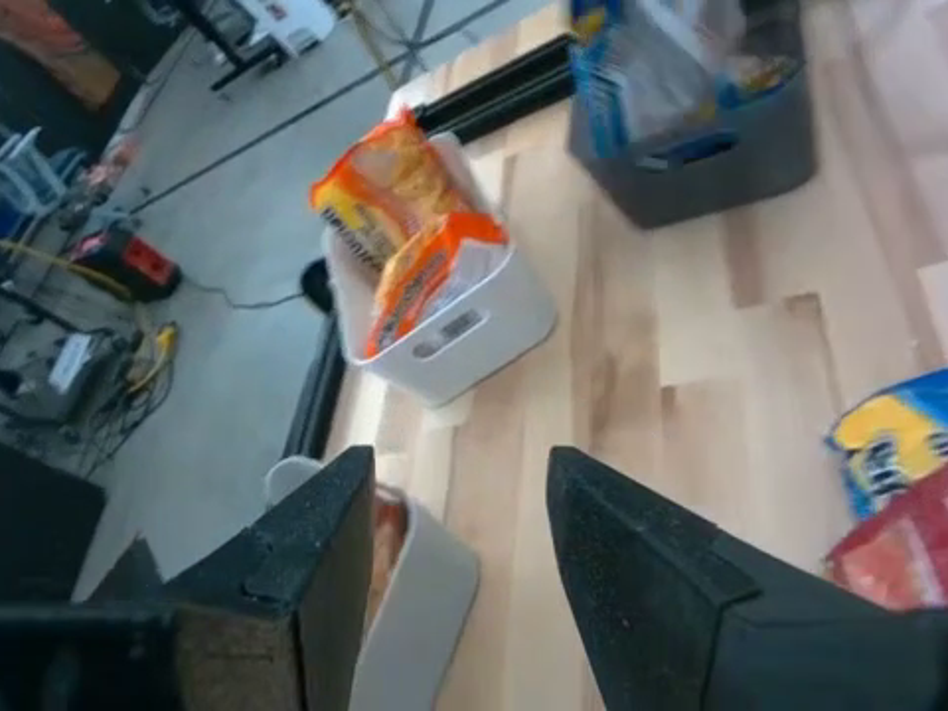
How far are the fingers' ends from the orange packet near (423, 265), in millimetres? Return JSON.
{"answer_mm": 327}

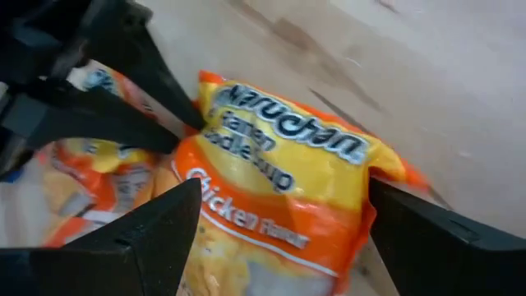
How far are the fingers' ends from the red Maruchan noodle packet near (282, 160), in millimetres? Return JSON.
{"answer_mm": 14}

